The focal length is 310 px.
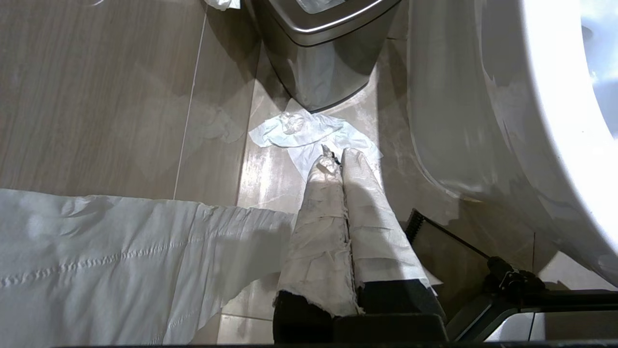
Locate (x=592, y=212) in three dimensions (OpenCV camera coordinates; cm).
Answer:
(20.4, 2.4, 22.2)

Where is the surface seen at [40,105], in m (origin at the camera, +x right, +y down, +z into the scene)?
(-0.165, -0.045, 0.190)

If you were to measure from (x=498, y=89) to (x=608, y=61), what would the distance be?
0.872ft

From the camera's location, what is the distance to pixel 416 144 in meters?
0.63

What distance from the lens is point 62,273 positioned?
3.91 inches

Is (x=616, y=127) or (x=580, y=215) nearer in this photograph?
(x=580, y=215)

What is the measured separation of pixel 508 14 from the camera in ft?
0.85

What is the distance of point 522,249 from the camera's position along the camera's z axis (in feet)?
2.01

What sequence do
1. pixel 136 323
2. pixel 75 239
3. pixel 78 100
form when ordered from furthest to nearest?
pixel 78 100 → pixel 136 323 → pixel 75 239

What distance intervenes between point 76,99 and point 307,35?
0.25 meters

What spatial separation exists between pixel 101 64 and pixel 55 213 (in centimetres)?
19.1

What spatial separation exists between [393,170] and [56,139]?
54.4 centimetres

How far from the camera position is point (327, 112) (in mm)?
660

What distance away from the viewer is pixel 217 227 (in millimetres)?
231

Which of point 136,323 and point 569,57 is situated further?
point 569,57

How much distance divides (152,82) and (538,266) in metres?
0.73

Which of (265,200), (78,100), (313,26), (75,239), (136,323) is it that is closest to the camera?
(75,239)

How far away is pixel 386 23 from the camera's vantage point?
0.43 meters

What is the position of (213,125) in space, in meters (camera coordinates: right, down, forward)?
(-0.145, -0.081, 0.477)

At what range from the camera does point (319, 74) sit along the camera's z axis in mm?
494

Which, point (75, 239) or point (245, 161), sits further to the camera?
point (245, 161)

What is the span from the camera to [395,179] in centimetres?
62.9

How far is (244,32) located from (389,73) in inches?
12.54
